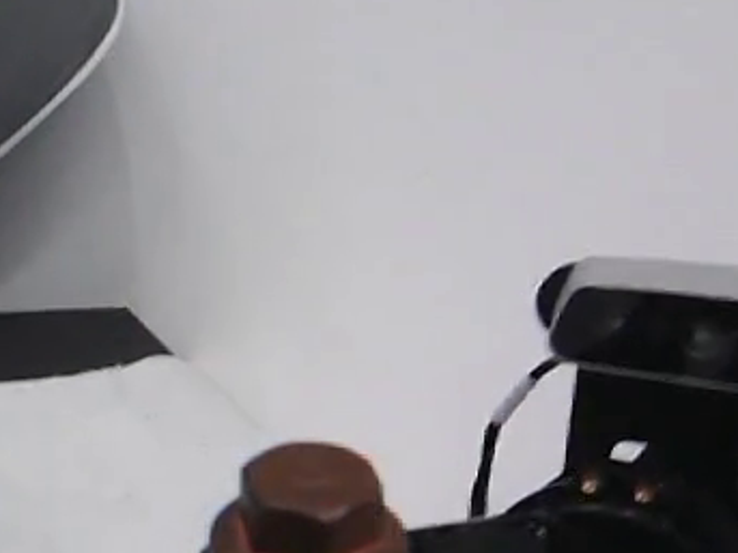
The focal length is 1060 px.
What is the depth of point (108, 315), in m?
0.909
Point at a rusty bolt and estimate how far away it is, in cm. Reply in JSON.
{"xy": [308, 534], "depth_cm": 9.7}
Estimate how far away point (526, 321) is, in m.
0.740
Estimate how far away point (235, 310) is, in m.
0.868
